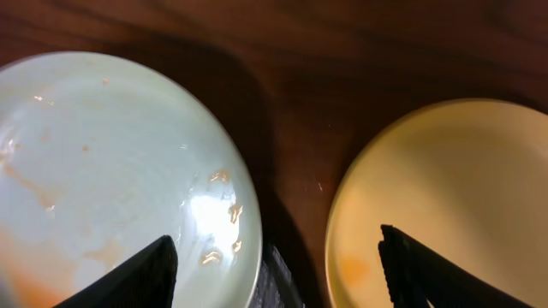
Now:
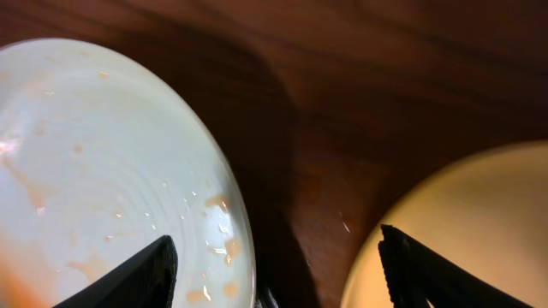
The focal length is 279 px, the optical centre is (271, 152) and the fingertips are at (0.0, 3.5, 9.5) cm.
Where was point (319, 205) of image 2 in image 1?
[298, 172]
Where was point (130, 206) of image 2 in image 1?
[141, 193]
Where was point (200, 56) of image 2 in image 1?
[183, 61]
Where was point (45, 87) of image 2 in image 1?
[46, 98]
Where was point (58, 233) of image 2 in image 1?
[70, 231]
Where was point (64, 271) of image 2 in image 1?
[80, 262]
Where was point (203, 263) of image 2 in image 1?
[211, 231]
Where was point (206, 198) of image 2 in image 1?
[209, 174]
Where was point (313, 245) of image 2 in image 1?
[297, 206]
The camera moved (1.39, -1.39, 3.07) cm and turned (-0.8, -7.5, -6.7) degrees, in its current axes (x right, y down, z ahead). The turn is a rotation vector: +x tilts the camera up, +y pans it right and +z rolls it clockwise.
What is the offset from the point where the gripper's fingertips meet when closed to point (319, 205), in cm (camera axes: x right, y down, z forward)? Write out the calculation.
Same point in image 1: (298, 172)
Lens distortion: small
Without the rotation = (298, 172) rotated by (0.8, 7.5, 6.7) degrees = (333, 174)
Parallax in y = 174 - 205 = -31 px
Pixels from centre = 174 - 152 = 22 px
Depth = (focal length × move down - pixels from centre × move ahead) / parallax = (279 × (-1.39) - 22 × 3.07) / (-31) = (-387.81 - 67.54) / (-31) = -455.35 / (-31) = 14.7 cm
Right of the camera = (x - centre x) × depth / focal length = (319 - 271) × 14.7 / 279 = 2.5 cm
Down from the camera = (y - centre y) × depth / focal length = (205 - 152) × 14.7 / 279 = 2.8 cm
From the fingertips = (right, down, depth) - fingertips = (2.5, 2.8, 14.7) - (0.0, 3.5, 9.5) = (2.5, -0.7, 5.2) cm
Between the fingers? no
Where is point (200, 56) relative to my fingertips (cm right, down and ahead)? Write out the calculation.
Same point in image 1: (183, 61)
Lens distortion: small
Without the rotation = (183, 61) rotated by (0.8, 7.5, 6.7) degrees = (232, 52)
Parallax in x = 232 - 200 = 32 px
Pixels from centre = 232 - 271 = -39 px
Depth = (focal length × move right - pixels from centre × move ahead) / parallax = (279 × 1.39 - (-39) × 3.07) / 32 = (387.81 - (-119.73)) / 32 = 507.54 / 32 = 15.9 cm
Right of the camera = (x - centre x) × depth / focal length = (200 - 271) × 15.9 / 279 = -4.0 cm
Down from the camera = (y - centre y) × depth / focal length = (56 - 152) × 15.9 / 279 = -5.5 cm
From the fingertips = (right, down, depth) - fingertips = (-4.0, -5.5, 15.9) - (0.0, 3.5, 9.5) = (-4.0, -9.0, 6.4) cm
Between the fingers? no
